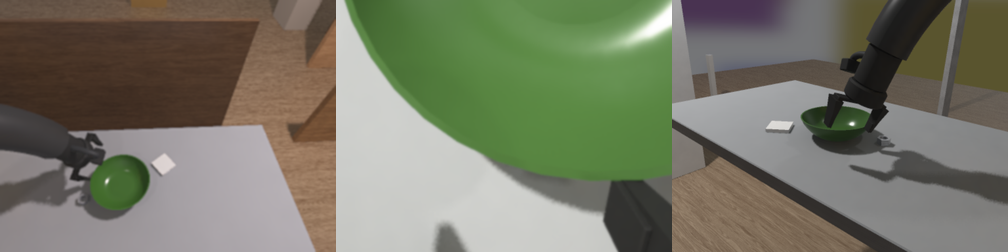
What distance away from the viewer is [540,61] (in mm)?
136

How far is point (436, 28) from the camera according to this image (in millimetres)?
129

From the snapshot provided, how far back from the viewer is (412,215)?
0.175 meters

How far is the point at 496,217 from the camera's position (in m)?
0.166

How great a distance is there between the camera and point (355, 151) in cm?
17.3

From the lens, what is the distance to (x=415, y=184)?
0.171 meters

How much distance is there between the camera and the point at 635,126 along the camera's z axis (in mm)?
116
